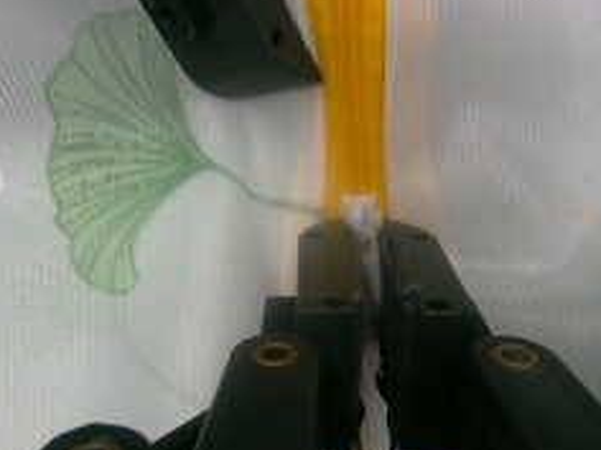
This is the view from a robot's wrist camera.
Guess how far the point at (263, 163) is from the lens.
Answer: 103 millimetres
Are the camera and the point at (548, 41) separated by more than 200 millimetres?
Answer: No
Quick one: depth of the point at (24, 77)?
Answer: 103 millimetres
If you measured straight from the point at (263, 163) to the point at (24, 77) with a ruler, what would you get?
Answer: 47 millimetres
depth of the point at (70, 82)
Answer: 102 millimetres
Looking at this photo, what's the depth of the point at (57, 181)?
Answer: 102 millimetres
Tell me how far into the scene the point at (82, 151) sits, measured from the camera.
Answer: 102 millimetres
